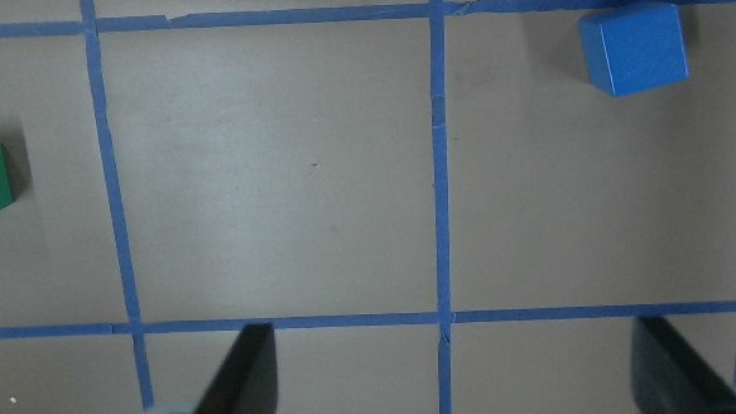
**Question:** Please say whether the green block at (x=6, y=197) lies to the right of the robot's hand.
[A] Yes
[B] No
**Answer:** B

**Question:** In the photo, does the blue block at (x=633, y=44) appear to the left of the hand?
[A] Yes
[B] No
**Answer:** B

**Question:** What depth would a depth sensor at the camera report for the blue block at (x=633, y=44)?
[A] 554 millimeters
[B] 362 millimeters
**Answer:** B

**Question:** How much further along its pointing direction must the tool tip go to reach the level of the green block at (x=6, y=197)?
[A] 272 millimeters
[B] 132 millimeters
**Answer:** A

**Question:** For pointing straight at the blue block at (x=633, y=44), is the needed shift up or down in the camera frame?
[A] down
[B] up
**Answer:** B

